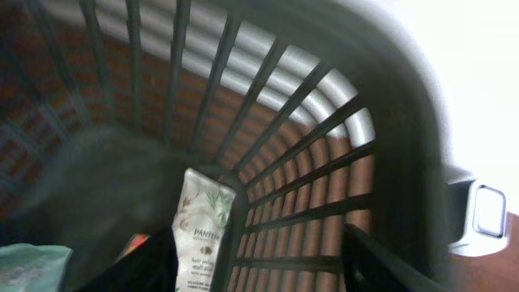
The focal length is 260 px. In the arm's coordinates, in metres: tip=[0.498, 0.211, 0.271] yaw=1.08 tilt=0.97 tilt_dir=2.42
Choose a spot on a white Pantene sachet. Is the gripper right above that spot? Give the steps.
White Pantene sachet: pixel (203, 231)
Spot straight below the gripper: (194, 265)
Offset right in the picture ≈ 0.006 m
Offset up in the picture ≈ 0.034 m
Picture right, in the arm's axes = (cos(yaw), sin(yaw)) = (cos(1.08), sin(1.08)) = (0.471, 0.882)
Picture up, in the arm's axes = (-sin(yaw), cos(yaw)) = (-0.882, 0.471)
Move = offset right × picture right + offset up × picture up = 0.006 × (0.471, 0.882) + 0.034 × (-0.882, 0.471) = (-0.027, 0.021) m
New position = tip + move = (0.498, 0.211) + (-0.027, 0.021) = (0.471, 0.232) m
Length of the move = √((-0.027)² + 0.021²) = 0.034 m
Lined up (within 0.02 m)? 0.034 ≥ 0.02, so no
